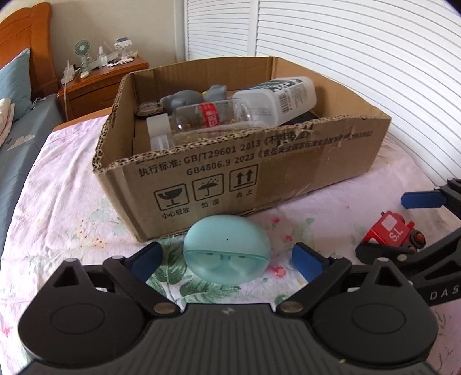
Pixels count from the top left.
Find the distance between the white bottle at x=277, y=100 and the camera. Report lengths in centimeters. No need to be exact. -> 19 cm or so.
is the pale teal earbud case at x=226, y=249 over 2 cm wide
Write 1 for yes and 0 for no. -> 1
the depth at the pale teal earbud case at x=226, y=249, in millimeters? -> About 129 mm.
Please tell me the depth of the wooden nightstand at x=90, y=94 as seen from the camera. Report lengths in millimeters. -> Depth: 785 mm.
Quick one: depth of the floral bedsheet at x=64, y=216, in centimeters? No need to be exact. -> Estimated at 17 cm.
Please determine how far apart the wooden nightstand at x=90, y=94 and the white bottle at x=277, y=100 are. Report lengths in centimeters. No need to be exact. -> Estimated: 100 cm.
